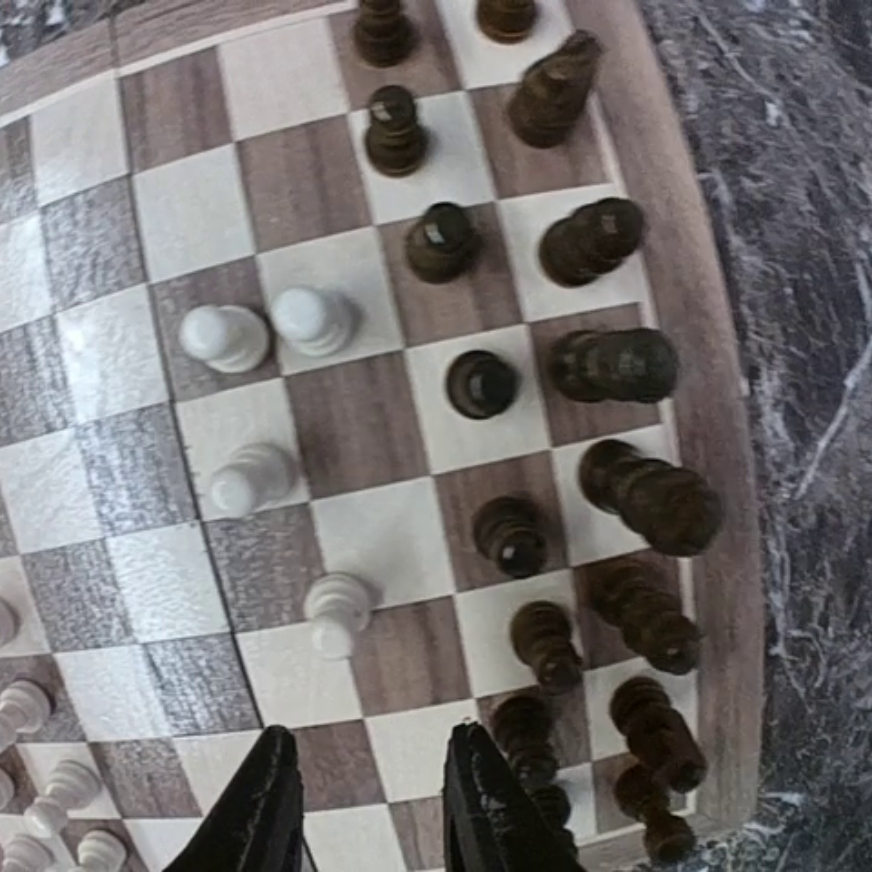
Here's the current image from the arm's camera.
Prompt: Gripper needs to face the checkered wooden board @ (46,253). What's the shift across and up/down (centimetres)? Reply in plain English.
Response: To line the gripper up with the checkered wooden board, it should move 8.8 cm to the left and 6.8 cm up.

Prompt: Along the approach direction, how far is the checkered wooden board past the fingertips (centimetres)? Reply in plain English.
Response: The remaining forward travel before the fingers are even with the checkered wooden board is 9.1 cm.

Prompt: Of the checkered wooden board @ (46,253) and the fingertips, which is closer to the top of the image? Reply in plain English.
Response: The checkered wooden board @ (46,253) is closer to the top edge than the fingertips.

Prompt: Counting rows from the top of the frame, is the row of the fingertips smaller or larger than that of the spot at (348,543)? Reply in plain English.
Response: The row number is larger for the fingertips.

